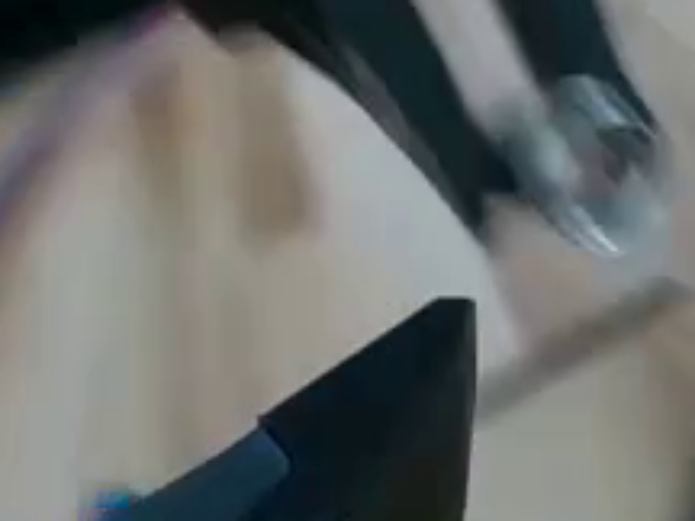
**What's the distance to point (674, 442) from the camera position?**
roughly 23.7 cm

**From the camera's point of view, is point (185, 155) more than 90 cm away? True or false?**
false

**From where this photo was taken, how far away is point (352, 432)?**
roughly 7.6 cm

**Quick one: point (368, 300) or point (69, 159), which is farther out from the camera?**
point (69, 159)

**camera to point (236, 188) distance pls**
roughly 39.8 cm

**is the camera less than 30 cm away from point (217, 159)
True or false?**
false

